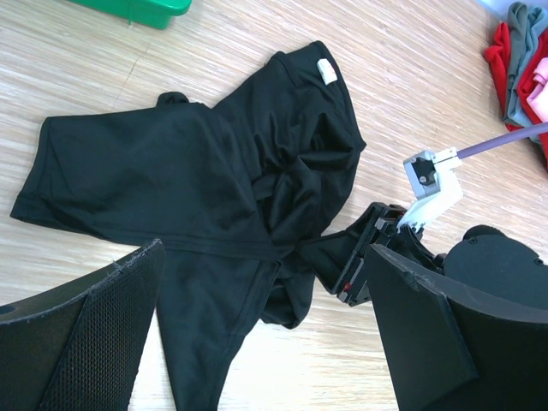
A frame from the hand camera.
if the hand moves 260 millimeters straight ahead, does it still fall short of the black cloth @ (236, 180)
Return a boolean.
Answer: False
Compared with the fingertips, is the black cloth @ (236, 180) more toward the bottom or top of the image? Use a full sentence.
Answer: The black cloth @ (236, 180) is closer to the top edge than the fingertips.
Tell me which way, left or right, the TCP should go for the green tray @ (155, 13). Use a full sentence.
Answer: In the photo, the green tray @ (155, 13) is found to the left of the gripper.
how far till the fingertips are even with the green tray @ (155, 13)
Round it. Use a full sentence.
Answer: Along where the gripper points, the separation between its tips and the green tray @ (155, 13) is 26 centimeters.
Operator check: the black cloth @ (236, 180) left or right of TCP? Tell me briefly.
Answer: The black cloth @ (236, 180) is positioned to the gripper's left.
